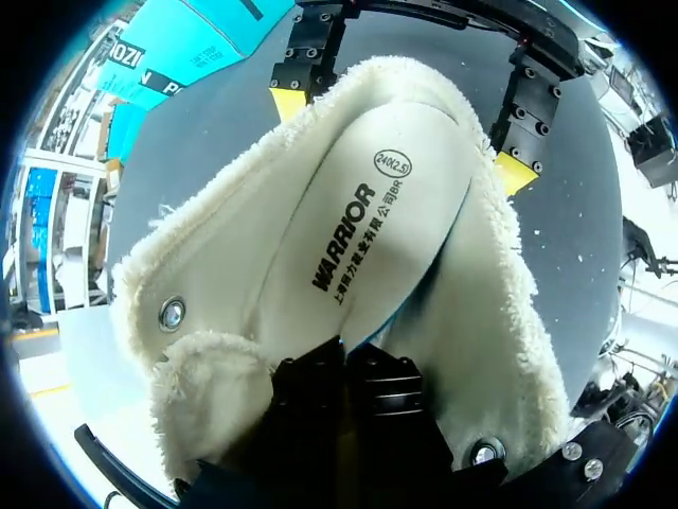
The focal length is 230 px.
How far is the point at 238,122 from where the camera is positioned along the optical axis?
0.479 feet

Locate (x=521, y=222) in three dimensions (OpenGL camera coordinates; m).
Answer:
(0.098, 0.021, -0.095)

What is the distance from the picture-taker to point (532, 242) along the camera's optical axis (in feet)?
0.306

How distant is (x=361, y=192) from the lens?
0.082 m

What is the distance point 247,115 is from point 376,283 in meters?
0.169

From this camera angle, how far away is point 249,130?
14.2 cm

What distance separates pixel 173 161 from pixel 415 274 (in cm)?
25.9

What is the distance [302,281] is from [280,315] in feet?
0.062

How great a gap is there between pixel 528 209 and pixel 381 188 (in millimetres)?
91

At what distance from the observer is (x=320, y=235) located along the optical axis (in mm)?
85

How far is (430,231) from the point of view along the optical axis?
0.260 ft

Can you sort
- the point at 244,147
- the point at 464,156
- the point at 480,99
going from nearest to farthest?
the point at 464,156 < the point at 480,99 < the point at 244,147

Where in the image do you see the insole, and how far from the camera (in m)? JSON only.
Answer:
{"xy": [360, 223], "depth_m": 0.083}

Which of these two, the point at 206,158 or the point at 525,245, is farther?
the point at 206,158

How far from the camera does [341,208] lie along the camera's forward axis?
83 millimetres

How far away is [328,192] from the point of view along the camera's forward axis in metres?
0.083

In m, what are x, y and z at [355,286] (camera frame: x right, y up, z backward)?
(0.004, -0.010, -0.087)

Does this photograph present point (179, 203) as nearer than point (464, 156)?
No
